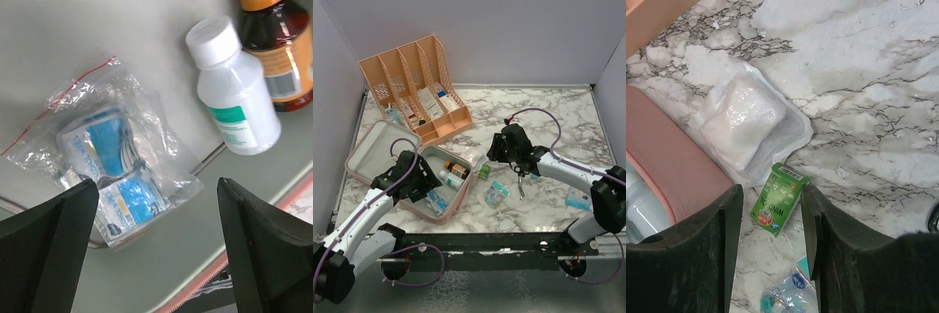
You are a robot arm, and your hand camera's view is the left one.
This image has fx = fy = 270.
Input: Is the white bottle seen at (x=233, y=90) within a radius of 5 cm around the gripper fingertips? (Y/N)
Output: N.
